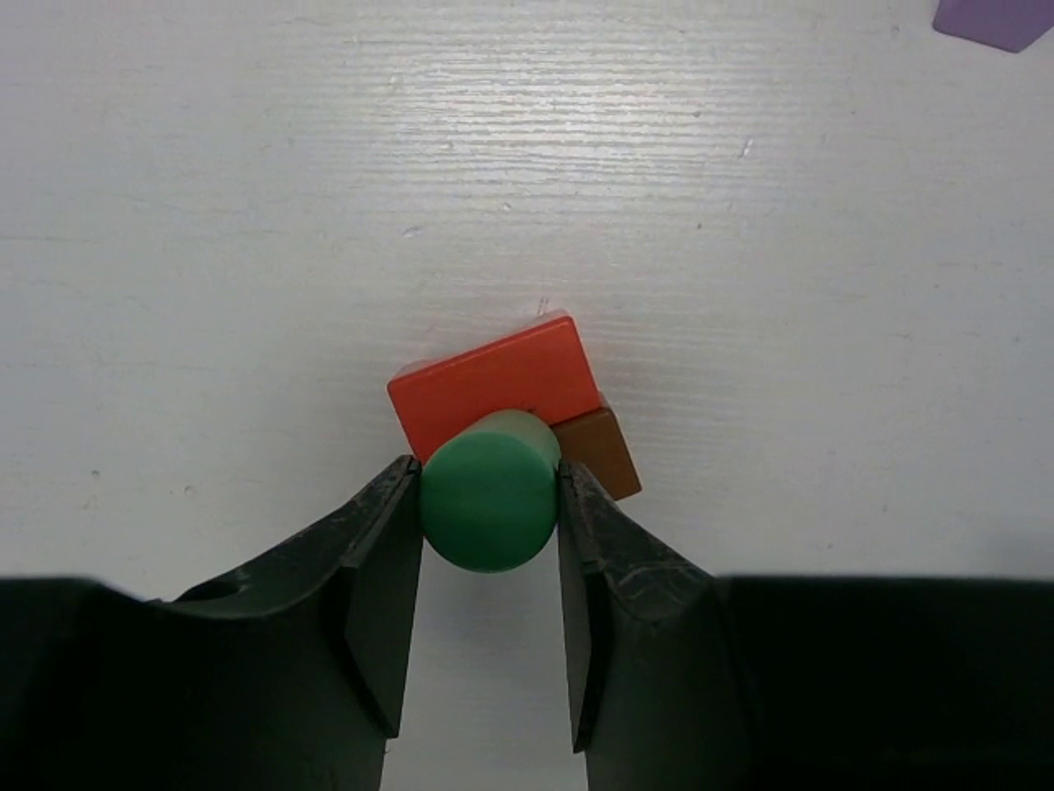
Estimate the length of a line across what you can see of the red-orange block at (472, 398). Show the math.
Real span ≈ 5.9 cm
Edges: (402, 425), (586, 356)
Apparent span = √((586 − 402)² + (425 − 356)²) = 197 px
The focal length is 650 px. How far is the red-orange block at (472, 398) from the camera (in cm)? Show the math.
Distance = focal length × real span / apparent span = 650 × 5.9 / 197 = 19.5 cm
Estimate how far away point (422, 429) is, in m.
0.197
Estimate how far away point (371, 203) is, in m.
0.211
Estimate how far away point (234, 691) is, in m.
0.054
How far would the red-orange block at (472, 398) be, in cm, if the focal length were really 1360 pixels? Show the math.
Distance = focal length × real span / apparent span = 1360 × 5.9 / 197 = 40.7 cm
